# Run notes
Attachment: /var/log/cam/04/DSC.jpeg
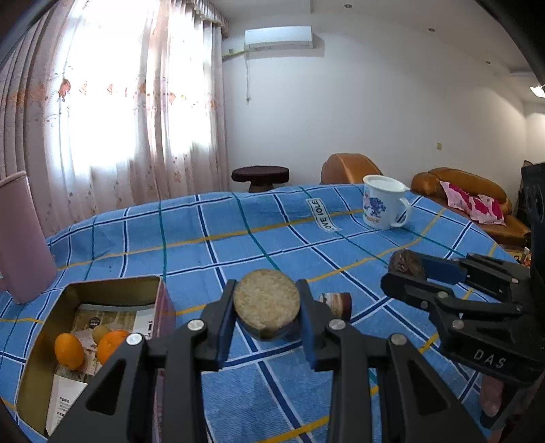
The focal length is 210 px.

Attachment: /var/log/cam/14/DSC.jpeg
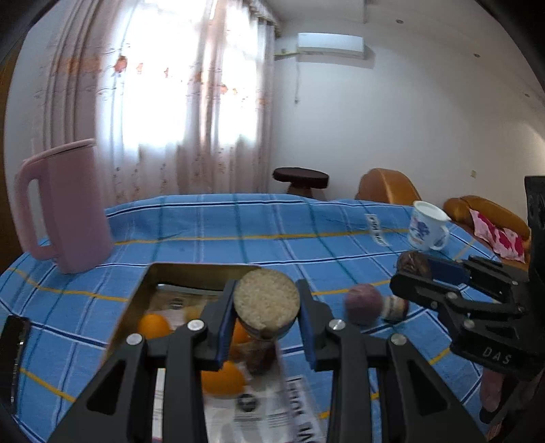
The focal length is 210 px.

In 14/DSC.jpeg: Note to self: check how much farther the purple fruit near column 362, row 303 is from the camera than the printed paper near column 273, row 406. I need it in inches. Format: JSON {"result_in": 2.8}
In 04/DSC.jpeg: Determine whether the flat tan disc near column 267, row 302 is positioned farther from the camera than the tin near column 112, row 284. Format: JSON {"result": false}
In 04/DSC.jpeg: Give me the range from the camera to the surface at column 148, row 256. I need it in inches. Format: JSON {"result_in": 12.1}
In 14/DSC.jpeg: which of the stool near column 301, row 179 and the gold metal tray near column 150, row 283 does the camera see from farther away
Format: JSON {"result": "stool"}
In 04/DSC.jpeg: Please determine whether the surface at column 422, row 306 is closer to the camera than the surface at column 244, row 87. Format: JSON {"result": true}
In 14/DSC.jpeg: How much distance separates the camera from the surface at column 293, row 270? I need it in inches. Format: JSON {"result_in": 12.3}
